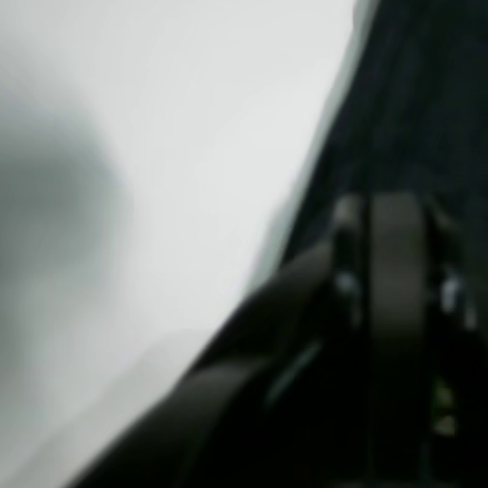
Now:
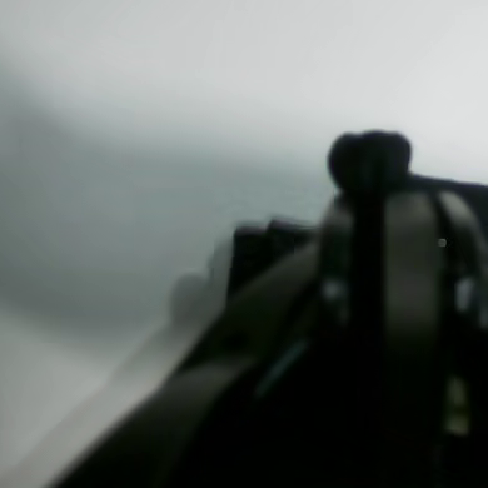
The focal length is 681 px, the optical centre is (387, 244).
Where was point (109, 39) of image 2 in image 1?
out of view
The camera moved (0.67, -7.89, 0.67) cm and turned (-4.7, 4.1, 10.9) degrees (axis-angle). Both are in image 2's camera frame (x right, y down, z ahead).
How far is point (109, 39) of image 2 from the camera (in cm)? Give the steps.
Match in image 1: out of view, so can't triangulate
Depth by eye ≈ 20.0 cm
